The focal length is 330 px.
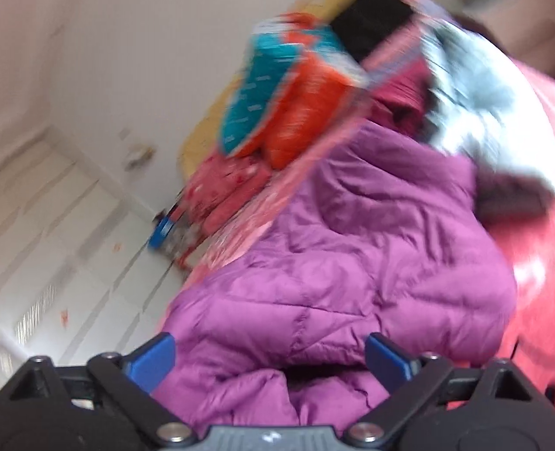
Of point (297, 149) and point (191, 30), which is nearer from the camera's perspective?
point (297, 149)

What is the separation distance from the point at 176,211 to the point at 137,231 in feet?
1.449

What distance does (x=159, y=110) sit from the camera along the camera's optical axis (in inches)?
80.49

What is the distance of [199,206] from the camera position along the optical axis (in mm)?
1772

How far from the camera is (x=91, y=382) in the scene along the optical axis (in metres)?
0.077

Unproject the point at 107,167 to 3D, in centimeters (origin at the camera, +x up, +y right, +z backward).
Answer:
(52.7, -143.7, -249.8)

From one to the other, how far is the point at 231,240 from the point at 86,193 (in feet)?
6.024

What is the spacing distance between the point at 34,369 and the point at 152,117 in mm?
2321

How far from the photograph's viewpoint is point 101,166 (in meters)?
2.505

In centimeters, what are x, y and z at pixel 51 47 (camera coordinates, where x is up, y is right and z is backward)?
(137.8, -163.5, -170.5)

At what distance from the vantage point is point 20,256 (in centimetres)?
185.0

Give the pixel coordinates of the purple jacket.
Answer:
[342,260]

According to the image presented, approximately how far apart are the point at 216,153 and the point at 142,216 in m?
1.415

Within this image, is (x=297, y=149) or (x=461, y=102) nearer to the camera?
(x=461, y=102)

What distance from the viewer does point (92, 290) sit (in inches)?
83.28

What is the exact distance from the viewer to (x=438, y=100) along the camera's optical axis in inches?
13.42

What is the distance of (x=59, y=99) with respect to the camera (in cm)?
216.1
